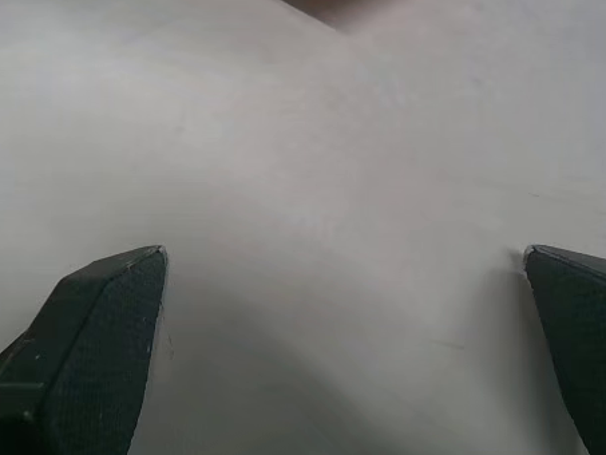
* **closer to camera (the spot at pixel (229,159) vs the spot at pixel (286,359)):** the spot at pixel (286,359)
* **farther target (the spot at pixel (237,210), the spot at pixel (47,325)):** the spot at pixel (237,210)
* **the spot at pixel (237,210) distance from the spot at pixel (47,325):** 2.1 inches
* **the spot at pixel (236,197) to the spot at pixel (507,71) straight line:** 3.1 inches
* **the spot at pixel (236,197) depth from viewpoint:** 4.6 inches
* **the spot at pixel (507,71)/the spot at pixel (217,202) farther from lens:** the spot at pixel (507,71)
* **point-to-point distance the spot at pixel (229,159)–the spot at pixel (286,359):** 1.9 inches
